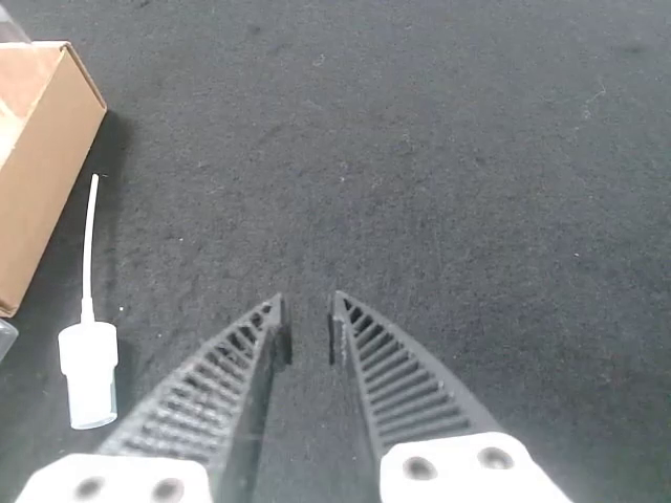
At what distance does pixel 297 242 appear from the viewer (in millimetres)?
248

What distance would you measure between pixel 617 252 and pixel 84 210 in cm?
28.4

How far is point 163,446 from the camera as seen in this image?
0.087 metres

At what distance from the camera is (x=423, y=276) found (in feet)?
0.754

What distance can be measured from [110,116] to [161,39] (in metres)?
0.084

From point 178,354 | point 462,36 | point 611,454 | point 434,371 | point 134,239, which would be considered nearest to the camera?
point 434,371

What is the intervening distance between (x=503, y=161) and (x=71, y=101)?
0.853ft

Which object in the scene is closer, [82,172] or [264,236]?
[264,236]

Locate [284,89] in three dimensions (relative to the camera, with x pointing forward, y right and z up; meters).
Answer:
(0.314, -0.029, 0.104)

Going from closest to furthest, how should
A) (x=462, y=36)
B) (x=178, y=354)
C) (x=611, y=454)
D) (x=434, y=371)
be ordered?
(x=434, y=371)
(x=611, y=454)
(x=178, y=354)
(x=462, y=36)

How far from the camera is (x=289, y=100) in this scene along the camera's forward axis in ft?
1.009

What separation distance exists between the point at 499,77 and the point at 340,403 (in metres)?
0.223

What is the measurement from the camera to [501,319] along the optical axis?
21.5 centimetres

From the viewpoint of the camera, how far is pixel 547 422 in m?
0.191

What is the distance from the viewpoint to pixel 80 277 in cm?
25.2

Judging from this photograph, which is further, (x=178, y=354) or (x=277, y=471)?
(x=178, y=354)

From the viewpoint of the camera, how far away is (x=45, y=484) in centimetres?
7.6

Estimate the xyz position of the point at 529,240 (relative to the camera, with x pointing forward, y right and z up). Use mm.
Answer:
(234, 99, 3)

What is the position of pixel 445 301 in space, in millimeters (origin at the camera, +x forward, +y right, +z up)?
(222, 55, -26)

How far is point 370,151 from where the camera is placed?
0.276 meters

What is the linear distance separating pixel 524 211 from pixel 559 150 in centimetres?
4.8

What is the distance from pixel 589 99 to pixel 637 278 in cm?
11.9

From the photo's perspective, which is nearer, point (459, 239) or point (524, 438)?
point (524, 438)
